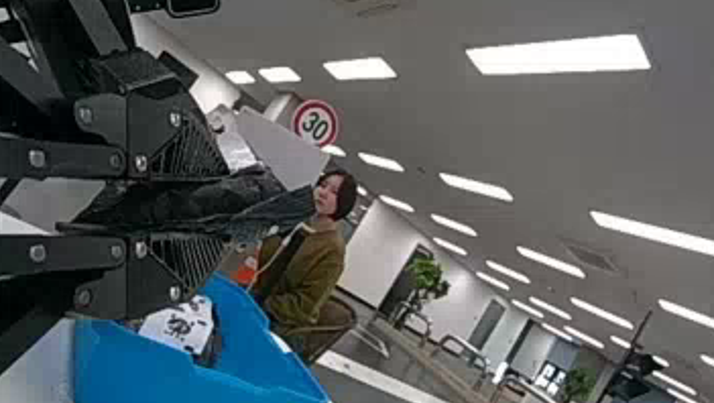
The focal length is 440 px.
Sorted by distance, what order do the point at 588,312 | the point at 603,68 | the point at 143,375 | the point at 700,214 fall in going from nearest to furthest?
the point at 143,375
the point at 603,68
the point at 700,214
the point at 588,312

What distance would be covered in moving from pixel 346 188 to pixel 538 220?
403.7 cm

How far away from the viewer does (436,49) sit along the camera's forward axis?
353.1cm

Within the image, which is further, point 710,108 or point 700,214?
point 700,214

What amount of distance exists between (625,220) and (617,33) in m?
2.385

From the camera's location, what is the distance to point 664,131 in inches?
110.83

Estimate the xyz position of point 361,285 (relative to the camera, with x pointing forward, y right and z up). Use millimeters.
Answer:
(7393, 73, -1414)

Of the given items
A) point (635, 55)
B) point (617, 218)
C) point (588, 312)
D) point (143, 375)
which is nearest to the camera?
point (143, 375)

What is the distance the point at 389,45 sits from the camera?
390.2 centimetres

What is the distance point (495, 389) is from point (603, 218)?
12.277 feet

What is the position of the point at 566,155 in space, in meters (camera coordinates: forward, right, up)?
(3.769, 1.813, 0.396)

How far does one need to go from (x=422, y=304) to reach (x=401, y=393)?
2.735 metres

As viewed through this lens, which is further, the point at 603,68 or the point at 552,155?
the point at 552,155

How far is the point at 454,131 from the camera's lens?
460.6 centimetres

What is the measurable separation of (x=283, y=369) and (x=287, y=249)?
0.943 meters

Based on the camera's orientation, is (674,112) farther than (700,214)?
No

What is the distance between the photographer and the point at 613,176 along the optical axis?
3619 millimetres

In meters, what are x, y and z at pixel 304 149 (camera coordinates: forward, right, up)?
(1.425, -0.168, 0.166)

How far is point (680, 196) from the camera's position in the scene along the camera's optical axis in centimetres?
331.7

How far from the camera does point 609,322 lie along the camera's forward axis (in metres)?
6.879

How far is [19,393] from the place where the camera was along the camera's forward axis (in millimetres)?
323

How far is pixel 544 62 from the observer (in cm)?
280.7

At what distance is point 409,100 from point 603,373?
217.90 inches
